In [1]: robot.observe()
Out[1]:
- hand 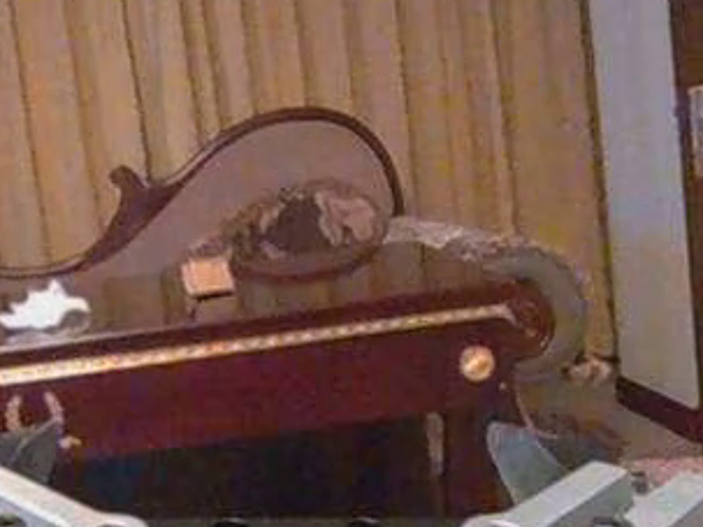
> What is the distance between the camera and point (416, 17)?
3.26m
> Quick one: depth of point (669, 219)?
2.69m
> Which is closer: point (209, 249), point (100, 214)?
point (209, 249)
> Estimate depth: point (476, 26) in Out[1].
3.31m
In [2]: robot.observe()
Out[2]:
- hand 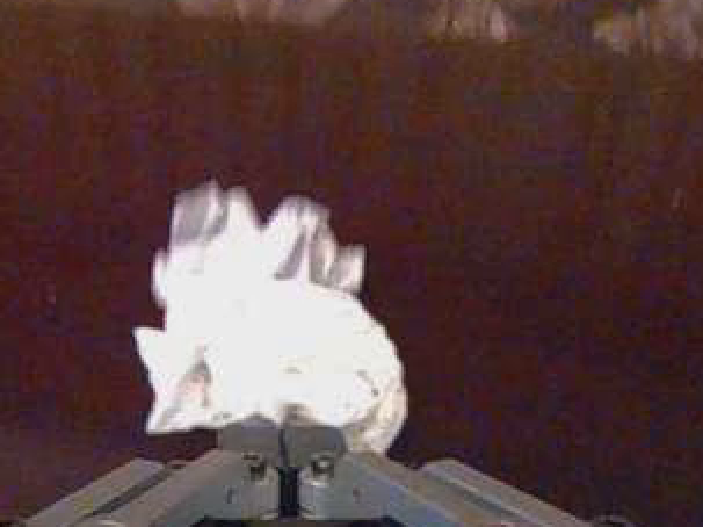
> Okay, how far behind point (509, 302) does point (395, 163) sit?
0.07m
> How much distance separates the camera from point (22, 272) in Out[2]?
0.29m
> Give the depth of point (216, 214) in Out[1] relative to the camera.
2.58m
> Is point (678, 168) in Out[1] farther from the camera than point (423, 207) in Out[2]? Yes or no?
yes
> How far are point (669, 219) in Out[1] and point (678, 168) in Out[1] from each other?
0.16m
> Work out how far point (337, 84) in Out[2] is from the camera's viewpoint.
0.42m
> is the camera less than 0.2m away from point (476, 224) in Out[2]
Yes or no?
no
